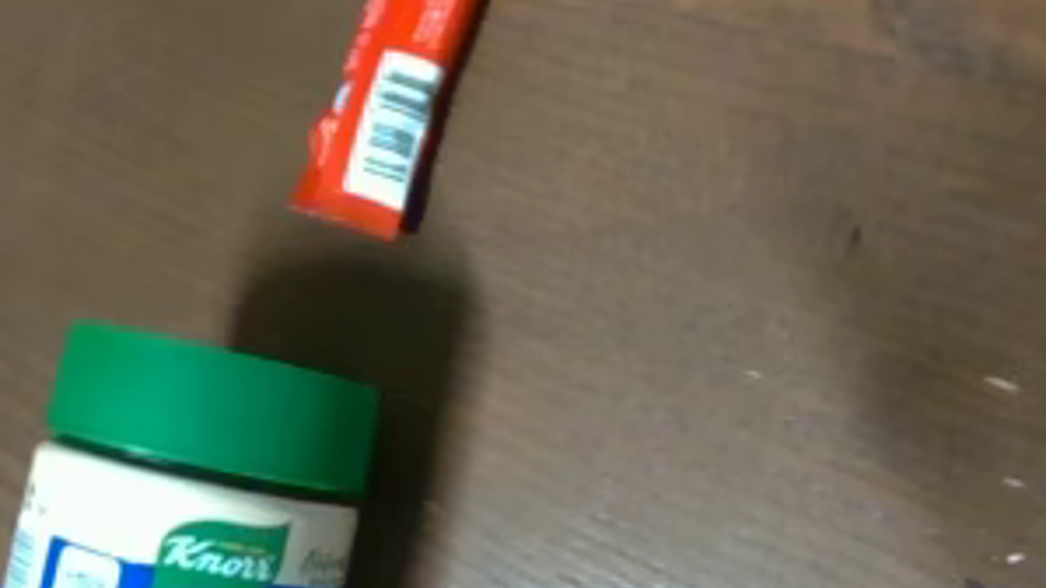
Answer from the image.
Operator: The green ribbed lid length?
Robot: 6.1 cm
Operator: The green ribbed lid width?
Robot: 2.2 cm
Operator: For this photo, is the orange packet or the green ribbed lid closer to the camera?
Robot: the green ribbed lid
